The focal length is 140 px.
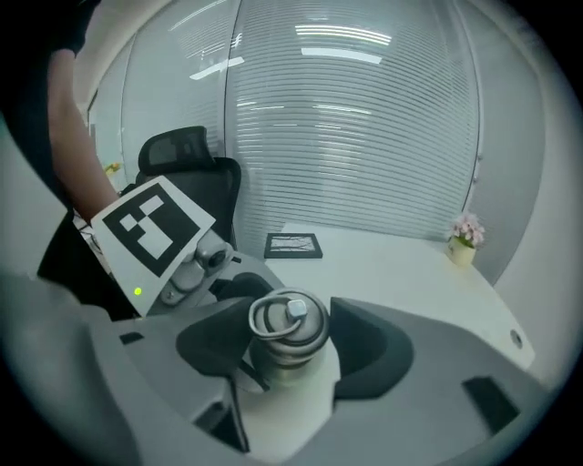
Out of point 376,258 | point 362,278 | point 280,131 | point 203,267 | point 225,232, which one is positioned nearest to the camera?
point 203,267

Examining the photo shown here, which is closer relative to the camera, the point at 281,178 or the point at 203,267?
the point at 203,267

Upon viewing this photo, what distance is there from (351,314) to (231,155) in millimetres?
624

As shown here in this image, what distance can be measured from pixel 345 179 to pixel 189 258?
19.85 inches

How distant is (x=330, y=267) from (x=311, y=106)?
516mm

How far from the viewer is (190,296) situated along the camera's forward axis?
9.1cm

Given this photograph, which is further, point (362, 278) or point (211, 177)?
point (211, 177)

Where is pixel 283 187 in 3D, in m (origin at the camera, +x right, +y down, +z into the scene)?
(-0.033, -0.167, 0.523)

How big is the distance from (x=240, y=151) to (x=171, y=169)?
29.6 cm

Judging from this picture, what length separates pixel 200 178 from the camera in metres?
0.447

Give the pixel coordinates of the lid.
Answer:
(288, 327)

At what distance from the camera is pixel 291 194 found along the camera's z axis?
52.7 centimetres

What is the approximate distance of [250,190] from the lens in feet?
1.813

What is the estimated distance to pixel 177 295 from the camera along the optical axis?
3.19 inches

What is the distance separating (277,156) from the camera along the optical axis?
474 mm

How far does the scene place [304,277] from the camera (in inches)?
12.06

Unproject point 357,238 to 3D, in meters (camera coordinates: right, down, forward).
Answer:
(0.231, 0.030, 0.459)

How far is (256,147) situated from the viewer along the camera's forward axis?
0.473 m

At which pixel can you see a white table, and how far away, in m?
(411, 264), 0.335 m

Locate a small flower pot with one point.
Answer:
(464,238)
